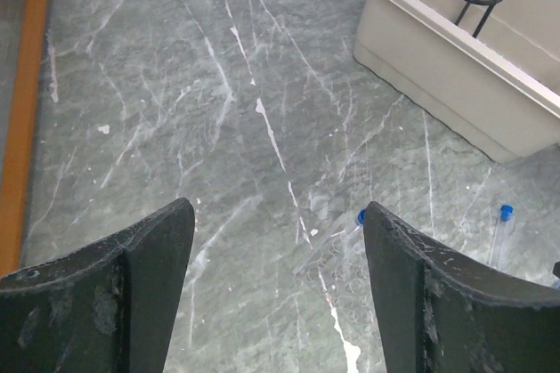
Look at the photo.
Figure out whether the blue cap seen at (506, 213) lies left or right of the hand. right
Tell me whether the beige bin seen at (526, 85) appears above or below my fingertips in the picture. above
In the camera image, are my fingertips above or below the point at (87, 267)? above
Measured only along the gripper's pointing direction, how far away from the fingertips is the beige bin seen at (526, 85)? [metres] ~0.20 metres
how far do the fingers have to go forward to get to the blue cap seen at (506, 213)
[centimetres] ~16 centimetres
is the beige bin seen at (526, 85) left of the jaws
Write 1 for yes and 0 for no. 0
